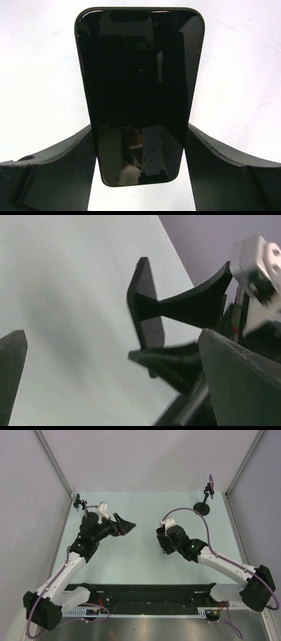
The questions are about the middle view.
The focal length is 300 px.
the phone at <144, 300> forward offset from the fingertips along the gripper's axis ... 14cm
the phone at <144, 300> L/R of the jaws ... right
